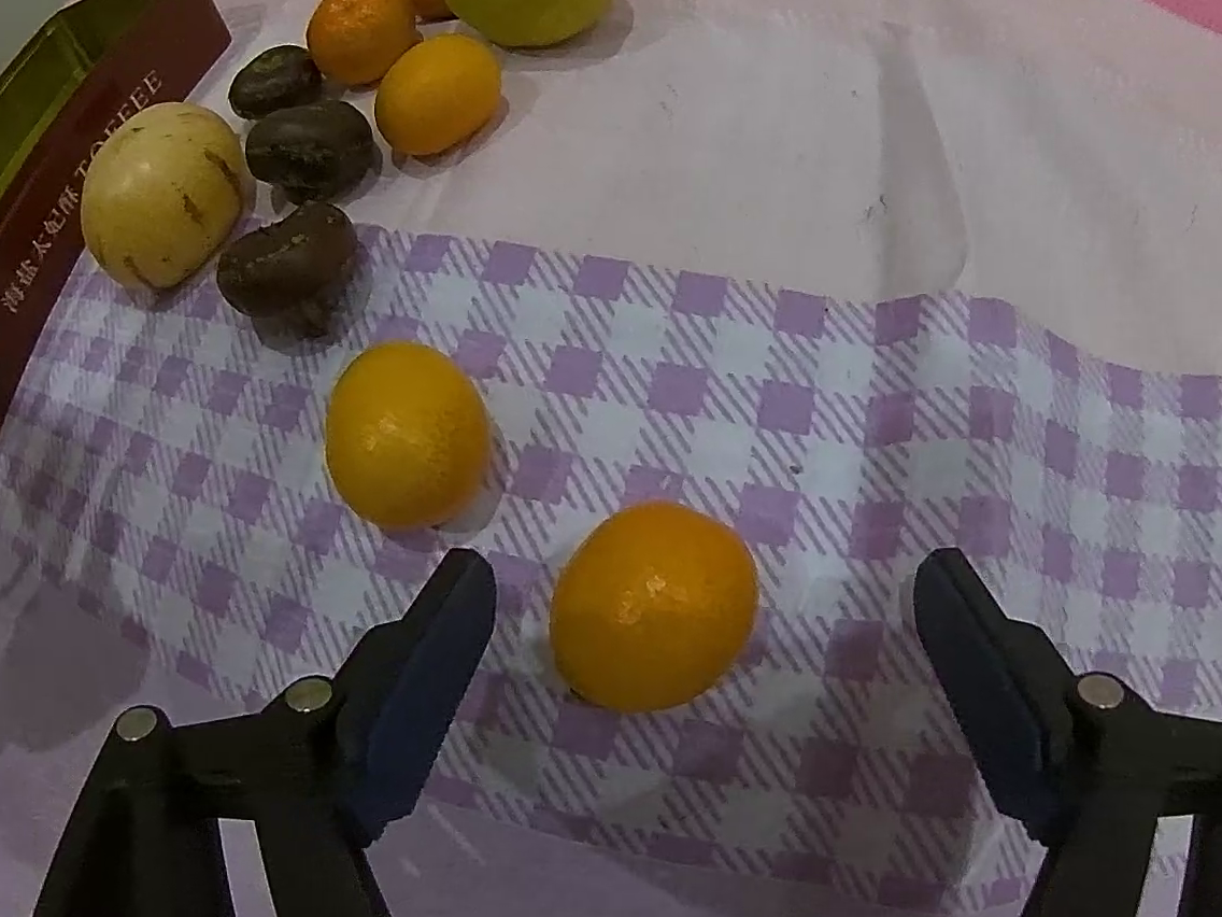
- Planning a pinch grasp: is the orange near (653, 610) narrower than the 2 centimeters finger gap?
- no
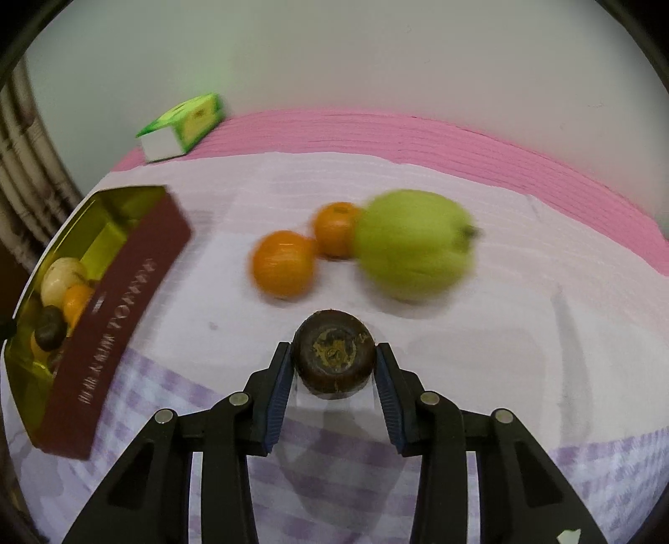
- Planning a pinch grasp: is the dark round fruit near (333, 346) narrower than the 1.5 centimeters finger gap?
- no
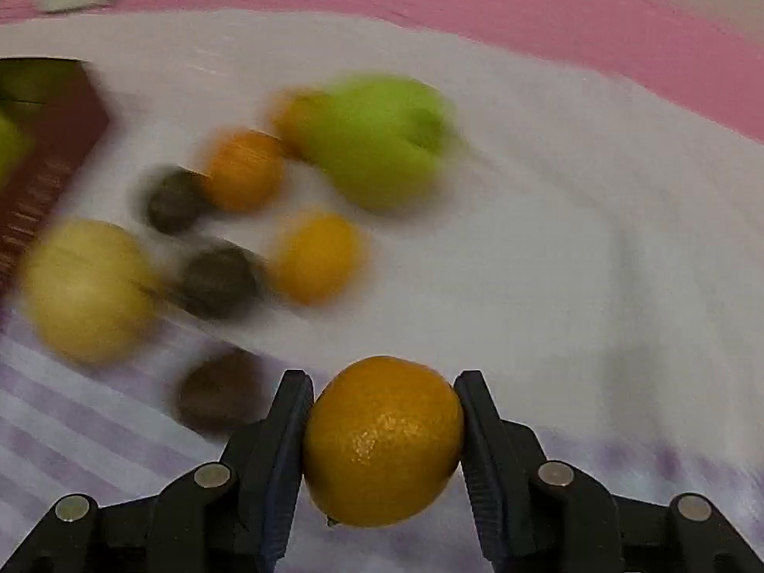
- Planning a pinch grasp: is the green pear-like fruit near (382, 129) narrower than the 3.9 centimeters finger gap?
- no
